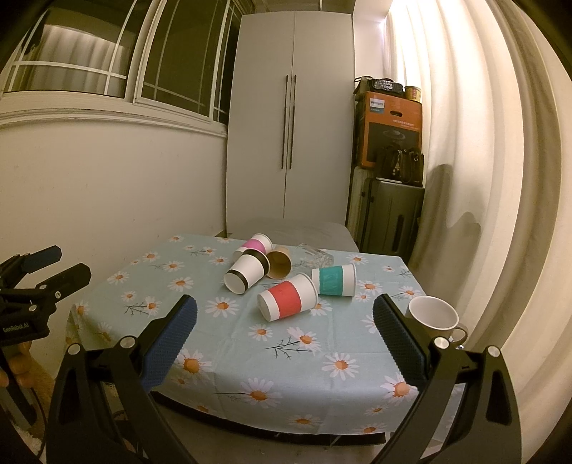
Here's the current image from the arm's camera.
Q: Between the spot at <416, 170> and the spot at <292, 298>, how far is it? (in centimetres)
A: About 120.4 centimetres, straight-line.
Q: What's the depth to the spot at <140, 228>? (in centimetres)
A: The spot at <140, 228> sits about 89.4 centimetres away.
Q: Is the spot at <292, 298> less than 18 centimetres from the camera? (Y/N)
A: N
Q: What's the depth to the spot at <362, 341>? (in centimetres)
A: The depth is 32.2 centimetres.
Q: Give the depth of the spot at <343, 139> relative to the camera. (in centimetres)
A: Roughly 152.4 centimetres from the viewpoint.
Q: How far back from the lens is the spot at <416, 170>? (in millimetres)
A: It's 1112 millimetres away.
